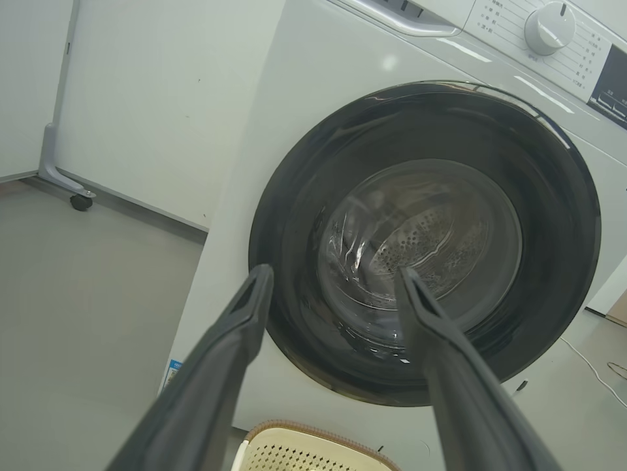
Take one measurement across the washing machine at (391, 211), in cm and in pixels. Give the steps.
Real size ≈ 56.8 cm
Edges: (236, 160), (604, 282)
Size in the image = √((604 − 236)² + (282 − 160)²) = 388 px
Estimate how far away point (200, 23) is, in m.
0.891
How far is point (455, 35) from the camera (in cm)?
37.8
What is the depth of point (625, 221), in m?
0.451
